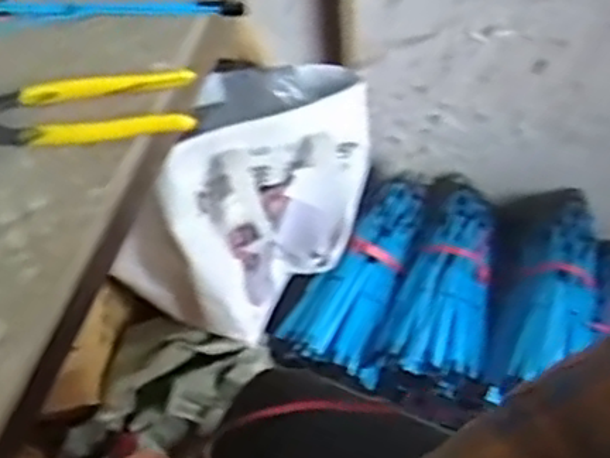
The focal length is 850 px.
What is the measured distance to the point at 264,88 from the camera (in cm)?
91.8

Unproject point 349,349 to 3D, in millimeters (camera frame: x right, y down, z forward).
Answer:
(54, 147, 1037)

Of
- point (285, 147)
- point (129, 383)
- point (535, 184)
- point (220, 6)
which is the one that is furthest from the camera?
point (535, 184)

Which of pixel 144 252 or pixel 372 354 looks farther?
pixel 372 354

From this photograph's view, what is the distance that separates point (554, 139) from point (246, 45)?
391 millimetres

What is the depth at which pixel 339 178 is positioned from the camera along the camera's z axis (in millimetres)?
959

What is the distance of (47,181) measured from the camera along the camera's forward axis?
1.675ft

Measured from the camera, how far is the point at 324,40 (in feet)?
3.465

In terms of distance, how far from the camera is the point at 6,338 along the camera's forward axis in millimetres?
457

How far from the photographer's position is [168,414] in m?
1.051

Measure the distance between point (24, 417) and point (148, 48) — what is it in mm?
631

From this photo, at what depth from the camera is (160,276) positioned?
0.961 m

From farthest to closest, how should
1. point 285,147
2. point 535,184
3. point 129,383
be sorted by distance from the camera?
1. point 535,184
2. point 129,383
3. point 285,147

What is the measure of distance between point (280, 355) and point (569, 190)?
0.436m

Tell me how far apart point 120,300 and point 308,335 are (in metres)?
0.278

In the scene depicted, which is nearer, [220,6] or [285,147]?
[220,6]

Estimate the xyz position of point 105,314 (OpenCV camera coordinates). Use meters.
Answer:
(-0.253, 0.108, 1.068)

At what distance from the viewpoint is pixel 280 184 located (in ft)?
3.028

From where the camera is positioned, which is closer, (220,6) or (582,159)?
(220,6)

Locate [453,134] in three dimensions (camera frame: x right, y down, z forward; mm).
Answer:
(193, -122, 1110)

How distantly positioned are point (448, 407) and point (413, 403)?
0.141 feet

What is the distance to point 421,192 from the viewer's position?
1.159 meters

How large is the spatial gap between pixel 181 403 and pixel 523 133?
0.540m
